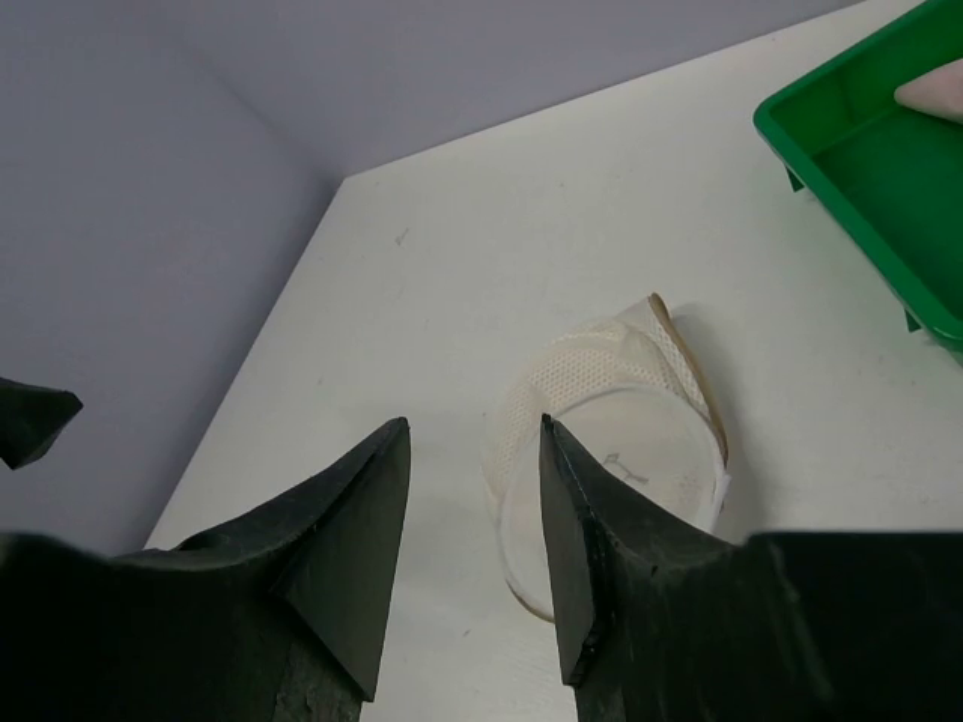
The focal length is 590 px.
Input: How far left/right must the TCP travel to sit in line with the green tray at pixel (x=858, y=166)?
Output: Right: 266 mm.
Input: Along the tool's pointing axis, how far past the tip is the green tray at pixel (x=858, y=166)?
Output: 297 mm.
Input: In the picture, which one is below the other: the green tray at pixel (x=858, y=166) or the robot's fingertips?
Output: The robot's fingertips.
